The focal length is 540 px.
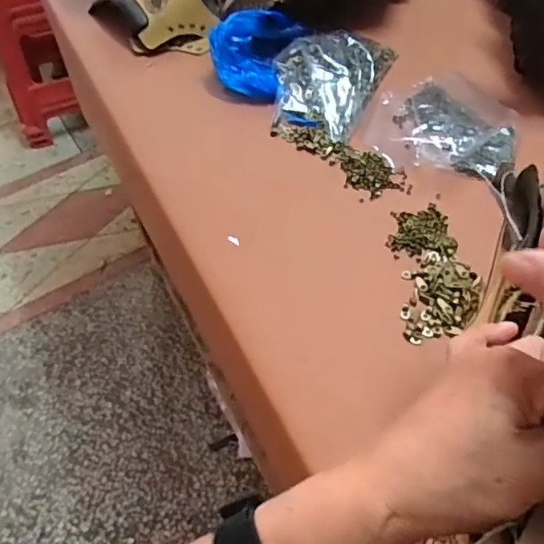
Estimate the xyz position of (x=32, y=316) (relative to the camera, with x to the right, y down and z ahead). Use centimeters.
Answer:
(-71.8, 13.2, 162.4)

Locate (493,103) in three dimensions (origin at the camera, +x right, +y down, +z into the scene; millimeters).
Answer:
(283, -217, 676)

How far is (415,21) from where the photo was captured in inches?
32.32

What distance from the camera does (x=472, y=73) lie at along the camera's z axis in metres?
0.74

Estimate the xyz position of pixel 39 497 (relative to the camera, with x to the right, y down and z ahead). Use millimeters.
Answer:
(-532, 516, 1256)

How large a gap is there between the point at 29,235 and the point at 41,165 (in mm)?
397

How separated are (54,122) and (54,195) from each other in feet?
1.12

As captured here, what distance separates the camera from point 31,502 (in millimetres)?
1255

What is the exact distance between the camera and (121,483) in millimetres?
1251

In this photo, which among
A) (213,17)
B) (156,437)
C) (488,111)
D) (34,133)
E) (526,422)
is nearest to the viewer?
(526,422)

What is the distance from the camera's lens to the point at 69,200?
6.273ft

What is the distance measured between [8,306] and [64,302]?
248 millimetres

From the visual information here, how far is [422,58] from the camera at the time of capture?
0.77 meters

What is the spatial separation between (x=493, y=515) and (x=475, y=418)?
37mm

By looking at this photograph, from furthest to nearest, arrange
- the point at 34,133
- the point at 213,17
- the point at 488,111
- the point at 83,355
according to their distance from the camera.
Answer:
the point at 34,133 → the point at 83,355 → the point at 213,17 → the point at 488,111

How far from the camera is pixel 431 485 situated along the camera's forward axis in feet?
0.69

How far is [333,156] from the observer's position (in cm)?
66.2

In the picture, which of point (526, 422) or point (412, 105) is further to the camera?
point (412, 105)

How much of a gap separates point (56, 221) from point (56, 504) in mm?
1004

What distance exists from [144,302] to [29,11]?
1.12 m

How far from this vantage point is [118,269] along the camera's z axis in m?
1.64

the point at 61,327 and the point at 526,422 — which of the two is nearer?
the point at 526,422

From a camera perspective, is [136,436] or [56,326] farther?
[56,326]
